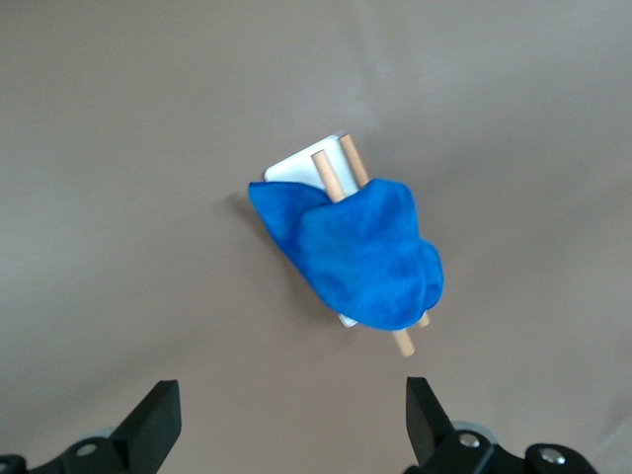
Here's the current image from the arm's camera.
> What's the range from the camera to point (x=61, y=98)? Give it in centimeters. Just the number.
39.9
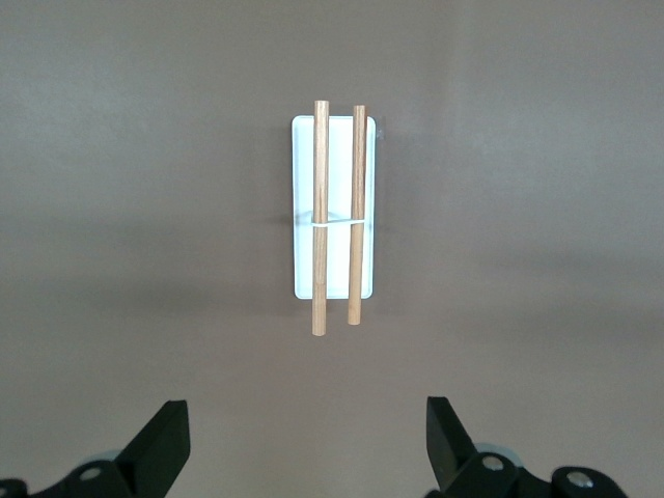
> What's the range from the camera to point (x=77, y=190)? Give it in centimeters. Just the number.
51.0
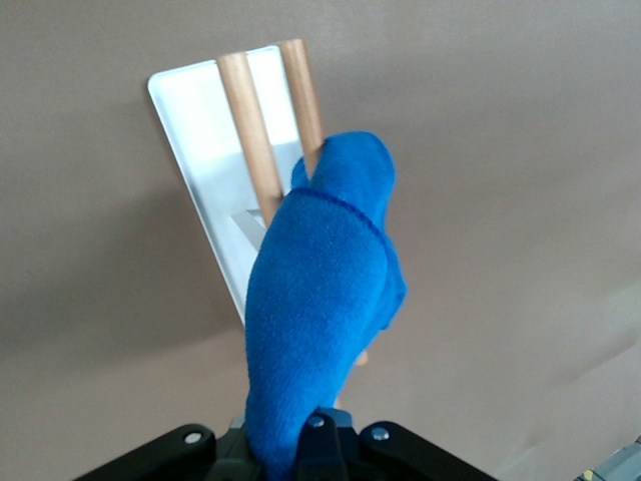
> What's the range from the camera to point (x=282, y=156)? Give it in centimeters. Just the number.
33.2
